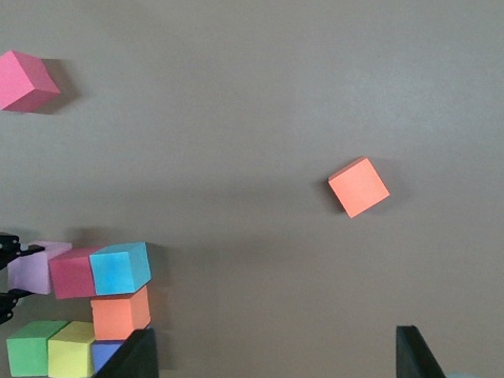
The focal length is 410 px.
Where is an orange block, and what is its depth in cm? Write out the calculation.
Position in the image: (357, 183)
Edges: (346, 167), (370, 206)
Apparent size = √((370 - 346)² + (206 - 167)²) = 46 px
Real size ≈ 6.3 cm
Depth = focal length × real size / apparent size = 410 × 6.3 / 46 = 56.2 cm
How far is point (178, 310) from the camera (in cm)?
64.7
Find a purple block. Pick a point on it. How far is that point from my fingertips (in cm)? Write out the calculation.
Where the fingertips would meet: pixel (277, 333), depth ≈ 16.4 cm
Purple block: pixel (26, 272), depth ≈ 56.8 cm
Forward = object depth - fingertip depth = 56.8 - 16.4 = 40.4 cm
Right of the fingertips ≈ -38.0 cm
Down from the fingertips ≈ 6.3 cm
Distance = √(forward² + right² + down²) = √(40.4² + (-38.0)² + 6.3²) = 55.8 cm
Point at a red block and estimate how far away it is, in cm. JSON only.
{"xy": [68, 267], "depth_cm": 57.7}
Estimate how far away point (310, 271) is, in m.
0.629
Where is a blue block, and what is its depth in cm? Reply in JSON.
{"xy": [120, 266], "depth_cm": 57.9}
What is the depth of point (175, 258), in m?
0.637
